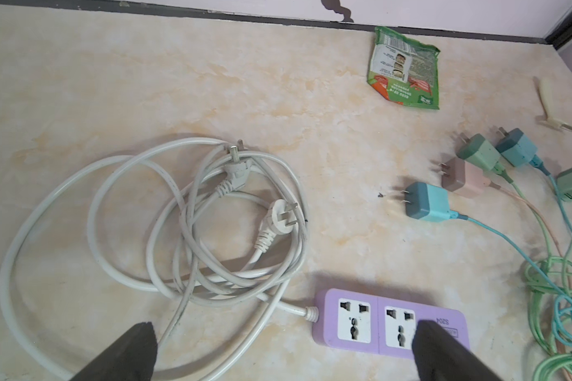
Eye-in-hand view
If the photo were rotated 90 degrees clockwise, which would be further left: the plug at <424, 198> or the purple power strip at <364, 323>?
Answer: The purple power strip.
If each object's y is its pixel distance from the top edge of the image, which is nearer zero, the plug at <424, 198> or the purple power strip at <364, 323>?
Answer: The plug.
